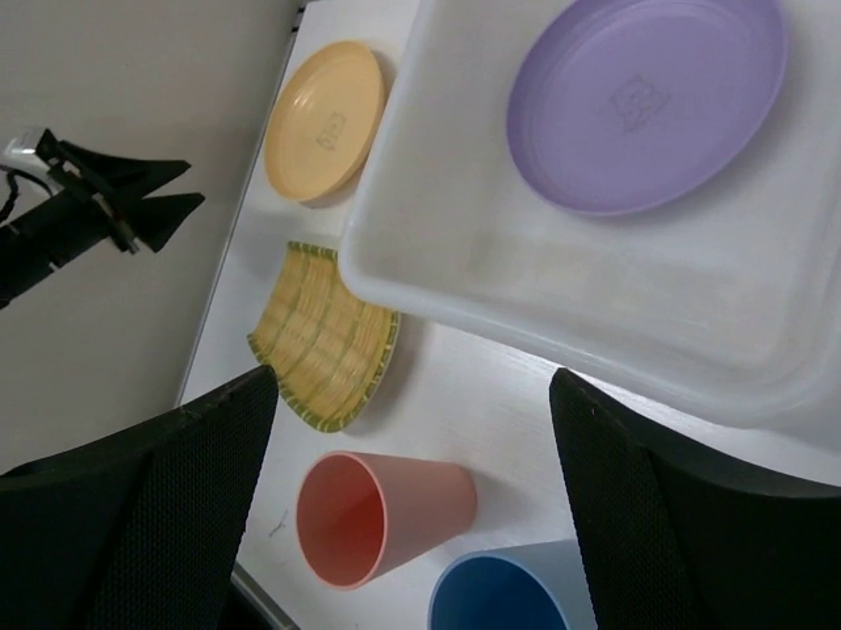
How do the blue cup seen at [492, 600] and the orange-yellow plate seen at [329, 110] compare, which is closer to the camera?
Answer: the blue cup
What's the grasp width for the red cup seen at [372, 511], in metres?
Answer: about 0.081 metres
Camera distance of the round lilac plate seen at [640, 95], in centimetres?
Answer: about 39.8 centimetres
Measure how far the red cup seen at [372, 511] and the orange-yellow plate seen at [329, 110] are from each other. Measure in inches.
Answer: about 18.5 inches
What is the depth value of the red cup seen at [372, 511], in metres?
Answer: about 0.403 metres
